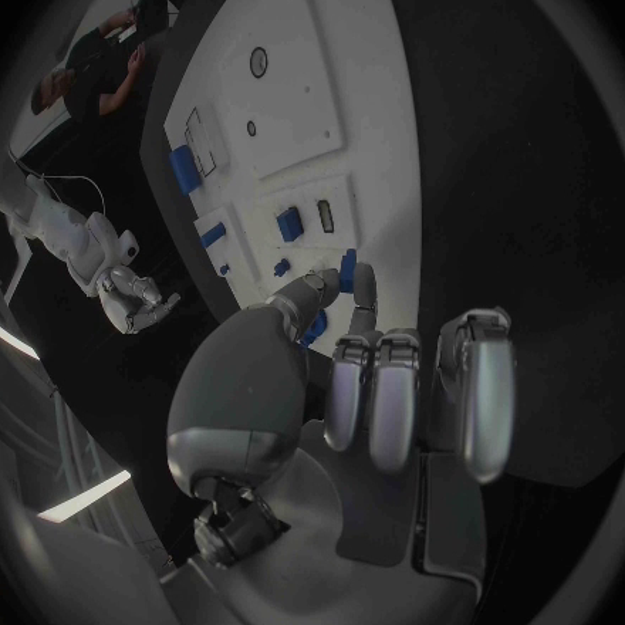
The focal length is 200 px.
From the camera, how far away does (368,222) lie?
14.3 centimetres

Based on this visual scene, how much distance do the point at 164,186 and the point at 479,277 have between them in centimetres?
65.4

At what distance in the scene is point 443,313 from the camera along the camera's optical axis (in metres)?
0.146

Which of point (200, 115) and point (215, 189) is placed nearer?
point (200, 115)

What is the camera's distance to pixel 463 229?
103 millimetres

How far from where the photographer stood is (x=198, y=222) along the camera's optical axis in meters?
0.319

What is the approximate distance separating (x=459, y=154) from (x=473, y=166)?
0.035 ft

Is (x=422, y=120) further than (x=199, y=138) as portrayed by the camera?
No

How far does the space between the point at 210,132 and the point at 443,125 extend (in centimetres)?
23.3

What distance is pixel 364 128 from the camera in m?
0.105

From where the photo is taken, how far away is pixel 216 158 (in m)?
0.186

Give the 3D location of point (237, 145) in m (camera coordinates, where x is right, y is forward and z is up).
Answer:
(-0.085, 0.178, 0.150)

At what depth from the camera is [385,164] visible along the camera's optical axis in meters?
0.111

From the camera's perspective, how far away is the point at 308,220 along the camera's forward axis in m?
0.171

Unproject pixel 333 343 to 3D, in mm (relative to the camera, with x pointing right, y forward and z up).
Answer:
(30, 280, -36)

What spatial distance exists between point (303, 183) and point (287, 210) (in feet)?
0.088
